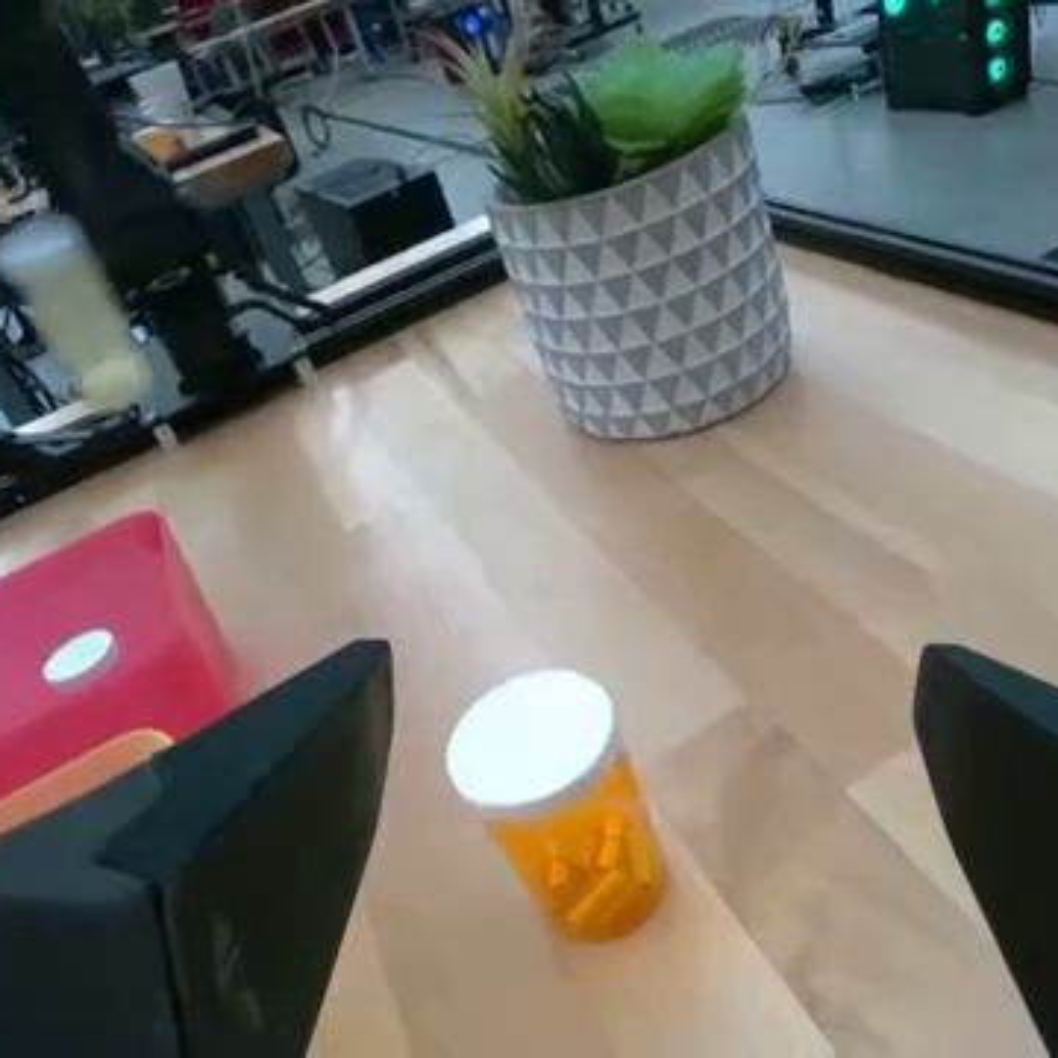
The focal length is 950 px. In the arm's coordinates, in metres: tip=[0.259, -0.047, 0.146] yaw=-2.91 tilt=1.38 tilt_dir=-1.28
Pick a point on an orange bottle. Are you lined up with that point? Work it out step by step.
Orange bottle: at (559, 789)
Where the gripper would land if lowered straight down: below the picture
Offset right in the picture ≈ -0.045 m
Offset up in the picture ≈ 0.075 m
Picture right, in the arm's axes = (cos(yaw), sin(yaw)) = (cos(-2.91), sin(-2.91)) = (-0.973, -0.230)
Picture up, in the arm's axes = (-sin(yaw), cos(yaw)) = (0.230, -0.973)
Move = offset right × picture right + offset up × picture up = -0.045 × (-0.973, -0.230) + 0.075 × (0.230, -0.973) = (0.061, -0.063) m
Target = tip + move = (0.259, -0.047) + (0.061, -0.063) = (0.320, -0.110) m
Length of the move = √(0.061² + (-0.063)²) = 0.088 m
Lined up (within 0.02 m)? 0.088 ≥ 0.02, so no
